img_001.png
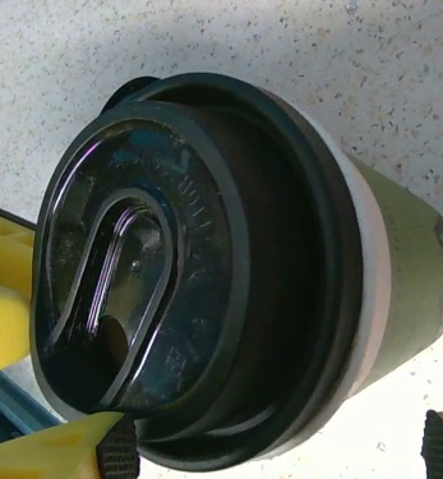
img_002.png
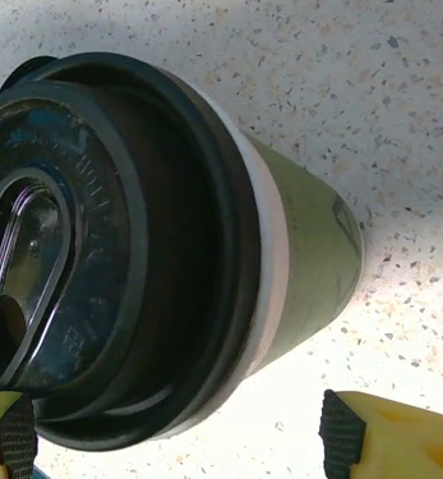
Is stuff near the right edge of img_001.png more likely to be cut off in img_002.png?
No

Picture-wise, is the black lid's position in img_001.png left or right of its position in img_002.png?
Right

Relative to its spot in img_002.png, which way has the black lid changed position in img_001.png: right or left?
Right

